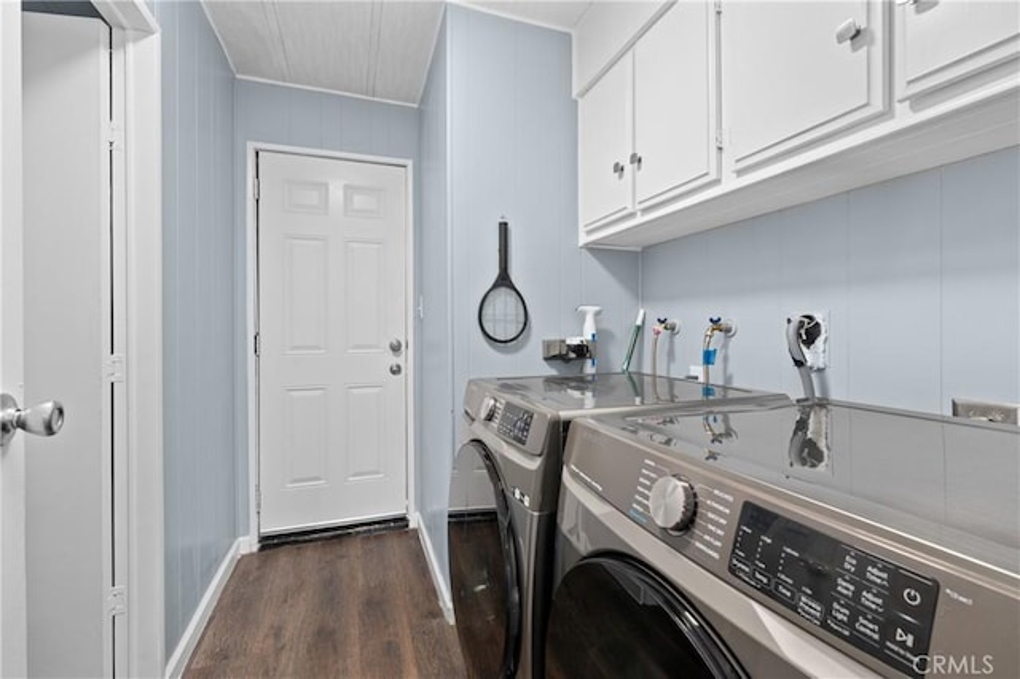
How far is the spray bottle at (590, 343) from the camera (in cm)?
179.2
